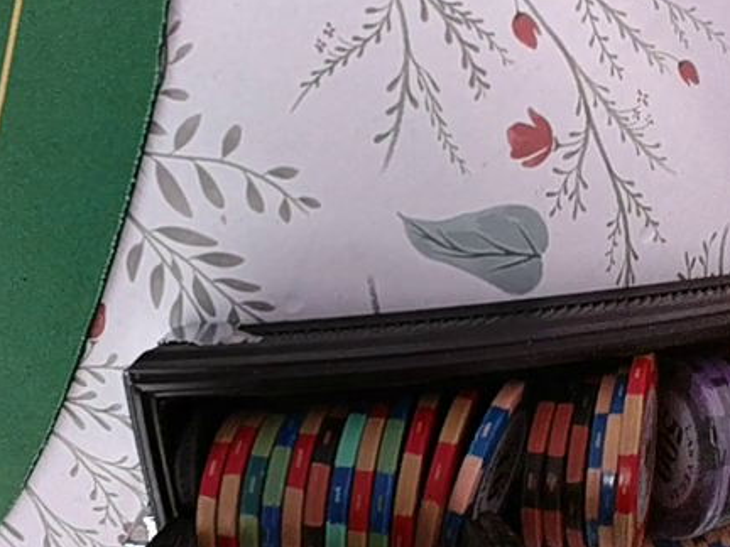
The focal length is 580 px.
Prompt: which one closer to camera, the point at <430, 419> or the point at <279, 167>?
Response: the point at <430, 419>

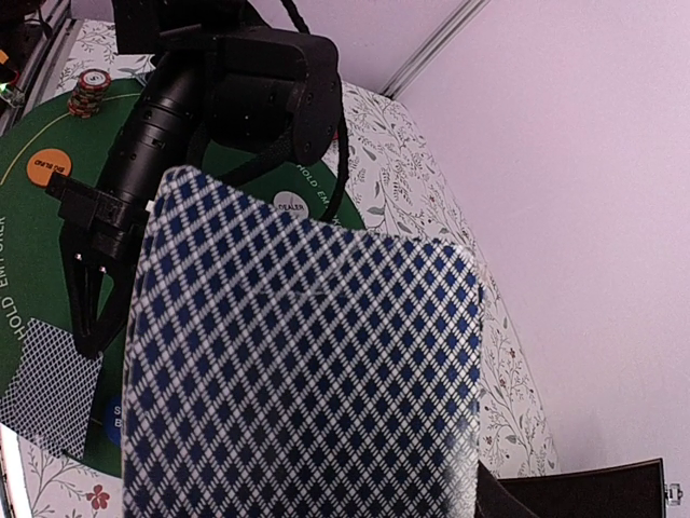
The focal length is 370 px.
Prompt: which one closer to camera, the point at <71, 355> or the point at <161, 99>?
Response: the point at <161, 99>

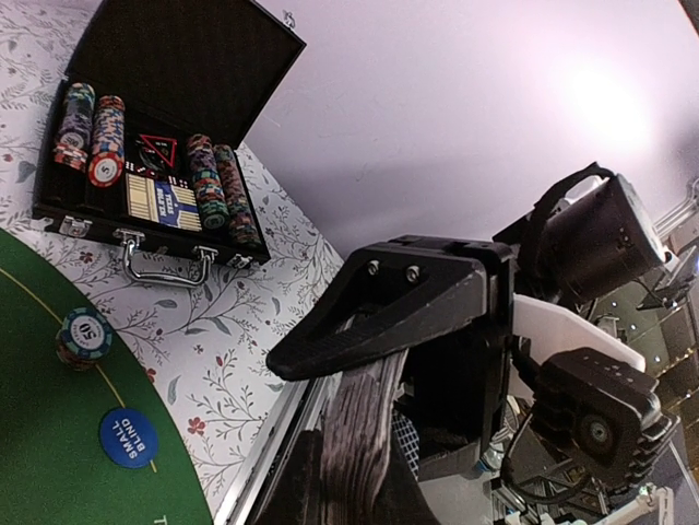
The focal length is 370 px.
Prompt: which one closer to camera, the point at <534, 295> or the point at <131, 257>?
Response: the point at <534, 295>

